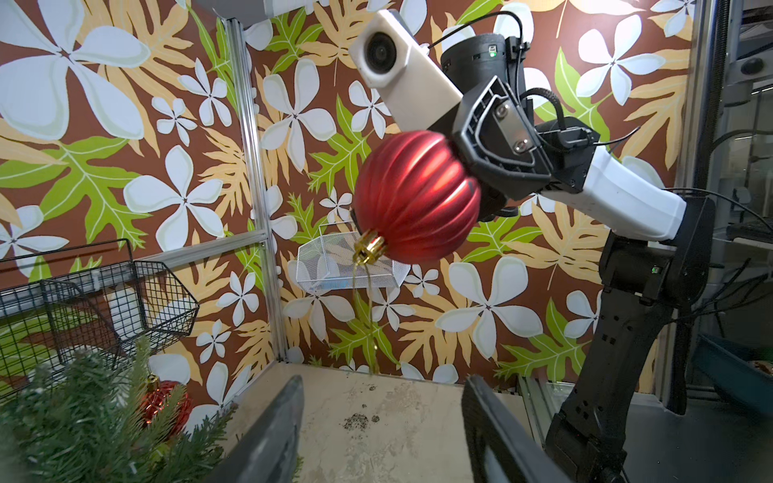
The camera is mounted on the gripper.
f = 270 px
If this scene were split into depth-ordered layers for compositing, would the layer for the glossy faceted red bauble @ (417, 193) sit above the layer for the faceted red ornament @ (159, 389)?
yes
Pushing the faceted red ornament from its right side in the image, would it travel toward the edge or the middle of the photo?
the edge
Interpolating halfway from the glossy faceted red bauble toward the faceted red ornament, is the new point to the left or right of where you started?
left
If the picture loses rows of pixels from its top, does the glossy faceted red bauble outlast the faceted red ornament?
no
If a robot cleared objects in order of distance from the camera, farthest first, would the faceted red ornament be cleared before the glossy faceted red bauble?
yes
